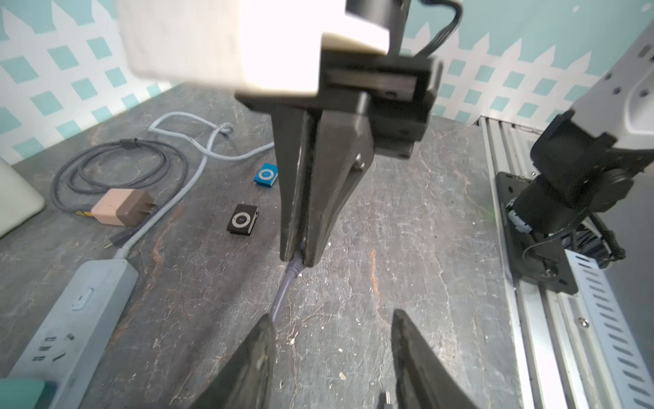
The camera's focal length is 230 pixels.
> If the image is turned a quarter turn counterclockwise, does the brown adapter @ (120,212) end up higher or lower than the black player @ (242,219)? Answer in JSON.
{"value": "lower"}
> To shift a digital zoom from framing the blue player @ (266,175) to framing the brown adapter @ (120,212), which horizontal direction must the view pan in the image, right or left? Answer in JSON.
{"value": "left"}
